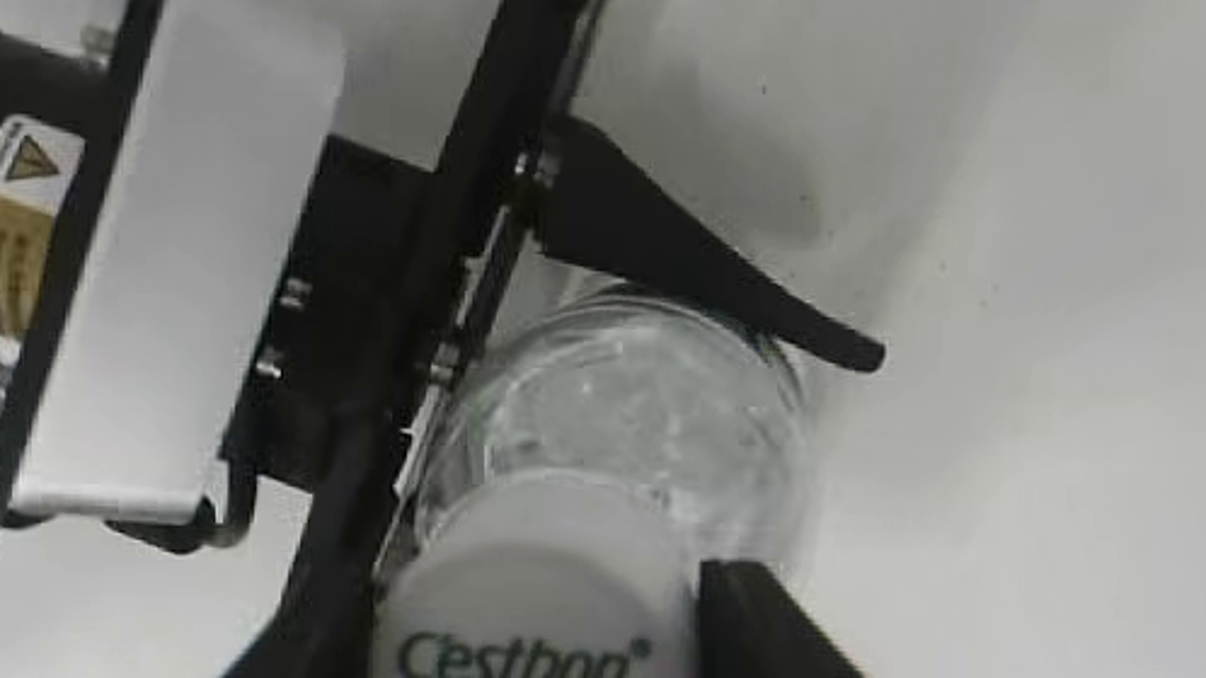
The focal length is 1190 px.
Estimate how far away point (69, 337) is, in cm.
13.6
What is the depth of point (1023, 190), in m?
0.237
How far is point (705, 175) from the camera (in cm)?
24.9
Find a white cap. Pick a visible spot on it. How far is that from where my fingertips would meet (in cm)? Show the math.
Where the fingertips would meet: at (540, 649), depth ~ 12.1 cm
White cap: at (536, 638), depth ~ 10.5 cm
Forward = object depth - fingertip depth = 10.5 - 12.1 = -1.6 cm
Right of the fingertips ~ 0.0 cm
Down from the fingertips ~ -0.4 cm
Straight-line distance = sqrt(forward**2 + right**2 + down**2) = sqrt((-1.6)**2 + 0.0**2 + (-0.4)**2) = 1.6 cm
